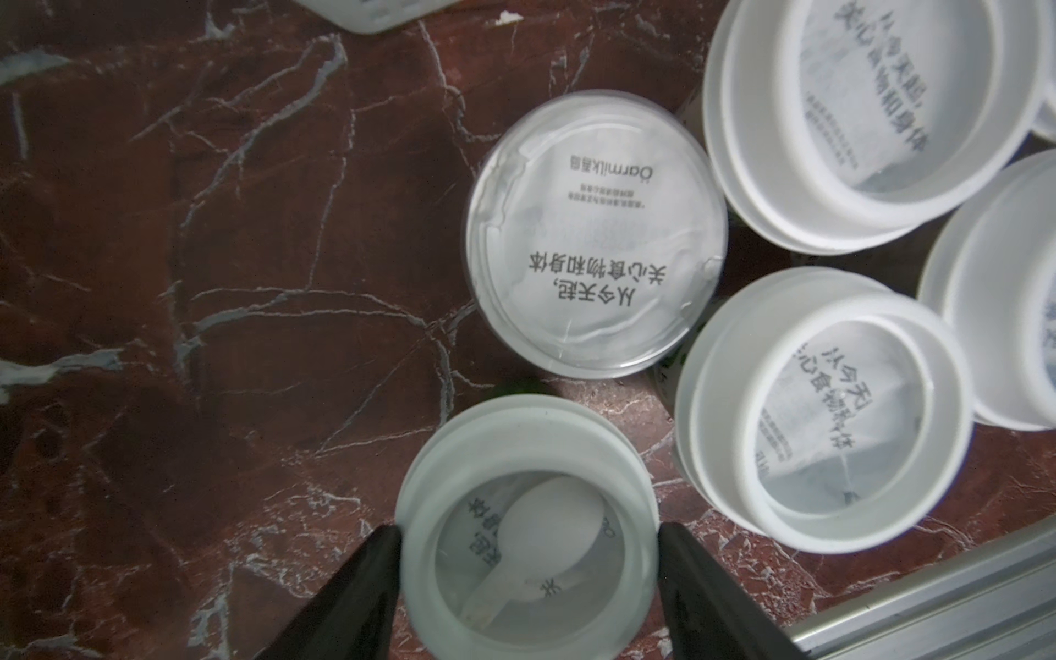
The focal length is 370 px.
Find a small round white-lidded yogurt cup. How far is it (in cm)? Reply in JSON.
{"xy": [823, 397], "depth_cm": 10.1}
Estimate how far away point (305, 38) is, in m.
0.14
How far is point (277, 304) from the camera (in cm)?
15.3
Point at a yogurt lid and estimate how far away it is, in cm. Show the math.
Pixel: (595, 214)
Edges: (496, 333), (692, 137)
Size in the image = √((692 − 496)² + (333 − 137)²) = 277 px
Physical size ≈ 7.0 cm
Depth = focal length × physical size / size in the image = 370 × 7.0 / 277 = 9.4 cm
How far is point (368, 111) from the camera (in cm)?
14.4
